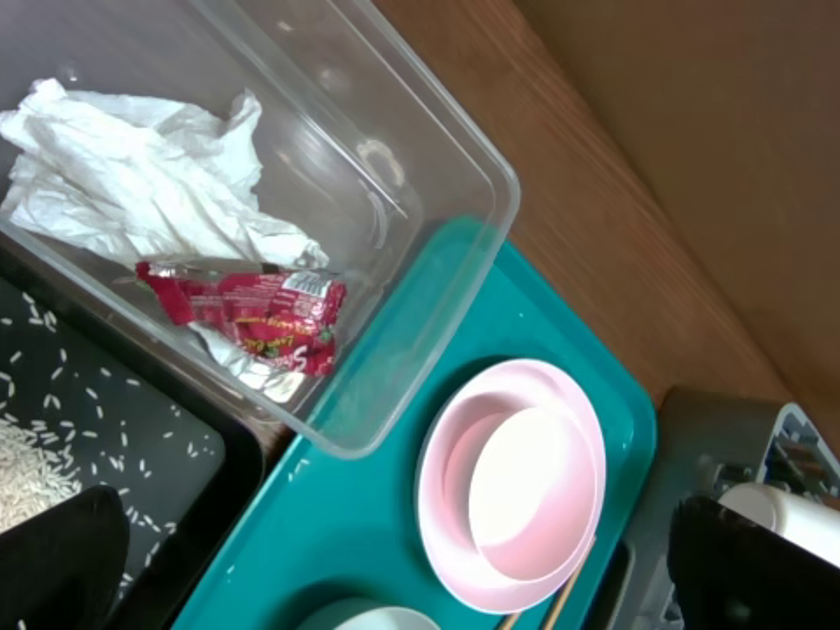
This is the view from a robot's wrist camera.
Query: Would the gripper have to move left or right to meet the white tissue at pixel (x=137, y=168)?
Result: Left.
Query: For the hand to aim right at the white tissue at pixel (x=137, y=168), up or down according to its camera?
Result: Up.
